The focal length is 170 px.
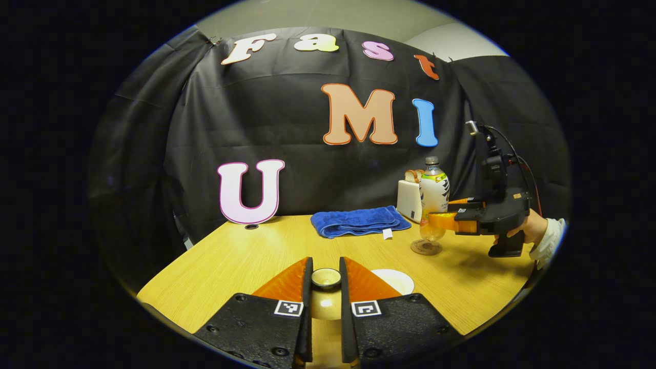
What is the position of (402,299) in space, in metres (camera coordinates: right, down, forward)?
(0.044, 0.075, 0.068)

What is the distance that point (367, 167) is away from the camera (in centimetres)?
74.7

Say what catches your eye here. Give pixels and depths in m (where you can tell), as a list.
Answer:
- open white teacup [327,279]
- round coaster [426,248]: 0.362 m
- blue folded towel [359,221]: 0.570 m
- bottle [434,197]: 0.275 m
- wooden table [246,261]: 0.322 m

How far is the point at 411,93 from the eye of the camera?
0.680 meters

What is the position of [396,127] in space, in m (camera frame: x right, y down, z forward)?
(0.342, -0.335, 0.715)

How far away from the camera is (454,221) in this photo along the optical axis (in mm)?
218

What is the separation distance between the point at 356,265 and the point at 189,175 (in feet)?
2.666

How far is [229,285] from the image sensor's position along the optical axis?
0.216m

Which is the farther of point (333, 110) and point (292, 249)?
point (333, 110)

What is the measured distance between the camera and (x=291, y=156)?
0.694m

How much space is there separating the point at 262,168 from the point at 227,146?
8.45 inches

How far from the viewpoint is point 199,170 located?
592mm

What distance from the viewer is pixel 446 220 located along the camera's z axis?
0.783ft

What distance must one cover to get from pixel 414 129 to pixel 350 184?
487 mm

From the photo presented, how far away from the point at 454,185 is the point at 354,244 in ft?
2.798

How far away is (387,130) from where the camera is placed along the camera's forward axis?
70.3cm

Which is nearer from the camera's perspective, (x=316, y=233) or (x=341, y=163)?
(x=316, y=233)

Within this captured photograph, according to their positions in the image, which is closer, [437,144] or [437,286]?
[437,286]
